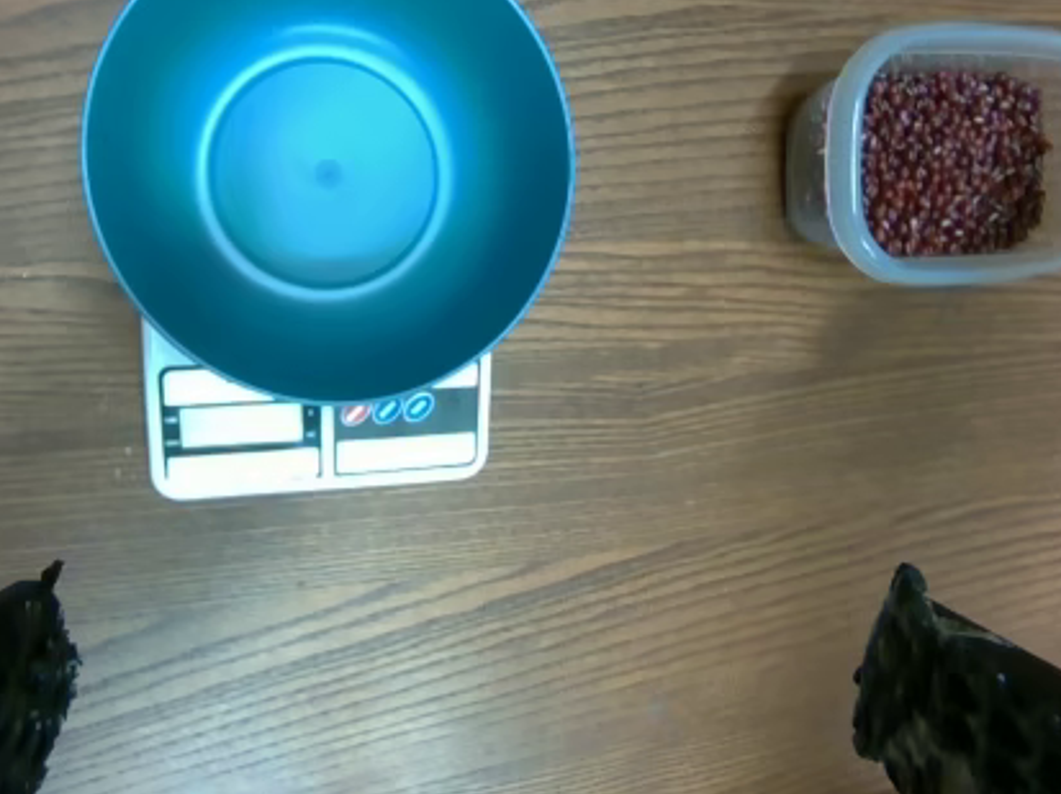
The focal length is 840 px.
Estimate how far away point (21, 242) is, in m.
0.35
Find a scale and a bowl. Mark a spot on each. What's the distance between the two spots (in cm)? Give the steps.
Scale: at (317, 425), depth ≈ 37.8 cm
Bowl: at (327, 142), depth ≈ 34.5 cm
Difference in the image plane ≈ 12.1 cm
Depth difference = 37.8 - 34.5 = 3.3 cm
Total distance = √(difference in the image plane² + depth difference²) = √(12.1² + 3.3²) = 12.5 cm
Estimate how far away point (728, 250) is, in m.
0.44
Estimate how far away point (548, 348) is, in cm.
42.2
